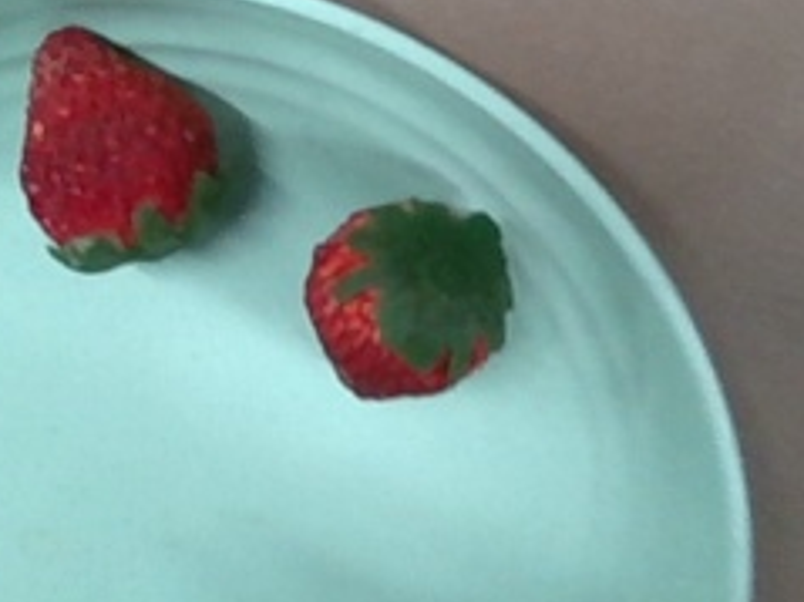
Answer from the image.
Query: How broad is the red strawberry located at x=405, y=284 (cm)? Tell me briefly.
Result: 3.1 cm, roughly.
